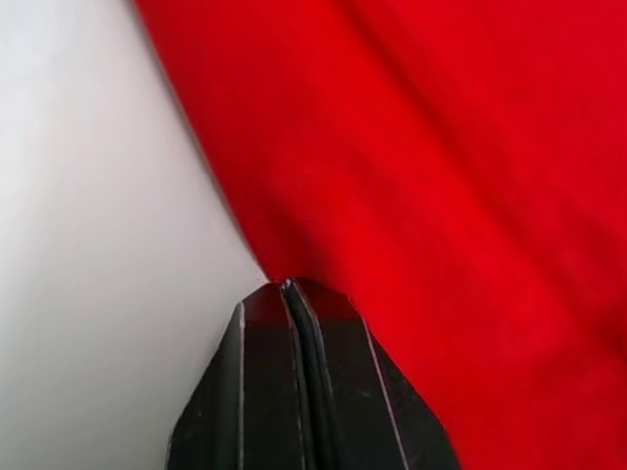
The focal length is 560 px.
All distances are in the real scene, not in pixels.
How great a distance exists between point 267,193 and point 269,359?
39mm

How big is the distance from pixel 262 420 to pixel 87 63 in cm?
8.4

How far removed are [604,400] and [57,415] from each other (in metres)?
0.09

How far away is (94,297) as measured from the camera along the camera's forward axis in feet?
0.32

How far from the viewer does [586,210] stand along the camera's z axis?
10.6cm

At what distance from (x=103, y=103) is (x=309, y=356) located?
0.224 ft

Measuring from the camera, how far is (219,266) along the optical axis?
98mm

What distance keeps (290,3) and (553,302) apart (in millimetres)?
78

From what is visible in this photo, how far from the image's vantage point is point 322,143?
104 millimetres

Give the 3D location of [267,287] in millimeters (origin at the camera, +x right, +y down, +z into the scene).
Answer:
(-8, 9, 93)

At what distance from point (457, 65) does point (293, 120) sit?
0.04 m

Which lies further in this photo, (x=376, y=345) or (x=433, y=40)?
(x=433, y=40)

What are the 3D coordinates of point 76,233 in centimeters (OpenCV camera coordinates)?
(-4.4, 0.0, 10.0)

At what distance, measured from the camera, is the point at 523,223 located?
0.339 feet

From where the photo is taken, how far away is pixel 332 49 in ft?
0.37

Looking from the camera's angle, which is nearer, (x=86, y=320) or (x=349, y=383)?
(x=349, y=383)

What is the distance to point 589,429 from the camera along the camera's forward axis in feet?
0.30

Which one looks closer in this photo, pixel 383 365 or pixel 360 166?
pixel 383 365

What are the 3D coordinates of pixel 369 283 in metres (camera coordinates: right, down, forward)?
(0.009, 0.008, 0.096)

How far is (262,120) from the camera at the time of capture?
0.11 m

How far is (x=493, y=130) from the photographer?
0.364ft
